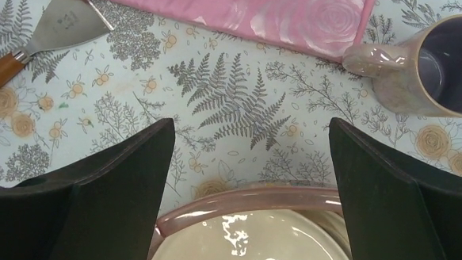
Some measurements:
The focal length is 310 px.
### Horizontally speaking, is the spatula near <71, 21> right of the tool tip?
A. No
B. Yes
A. No

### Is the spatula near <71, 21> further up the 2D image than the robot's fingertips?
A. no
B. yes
B. yes

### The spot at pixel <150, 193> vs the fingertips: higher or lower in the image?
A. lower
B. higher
A. lower

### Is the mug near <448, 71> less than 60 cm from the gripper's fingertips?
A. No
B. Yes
B. Yes

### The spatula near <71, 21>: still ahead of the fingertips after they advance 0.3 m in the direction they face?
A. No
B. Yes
A. No

